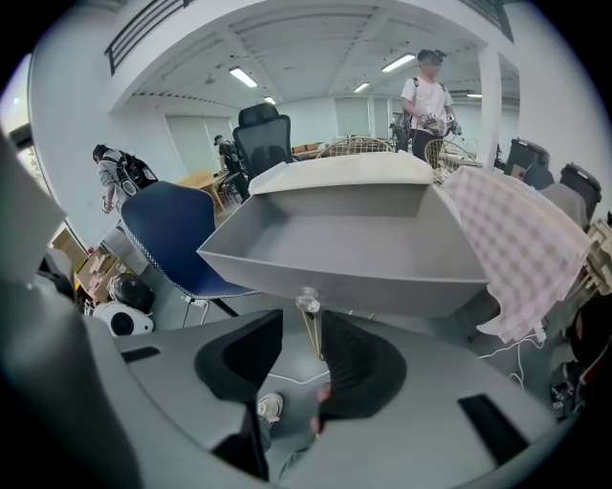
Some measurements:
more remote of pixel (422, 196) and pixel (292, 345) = Pixel (292, 345)
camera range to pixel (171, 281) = 37.0 cm
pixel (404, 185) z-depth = 14.5 cm
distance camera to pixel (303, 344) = 64.4 cm
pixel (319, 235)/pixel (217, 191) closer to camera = Pixel (319, 235)
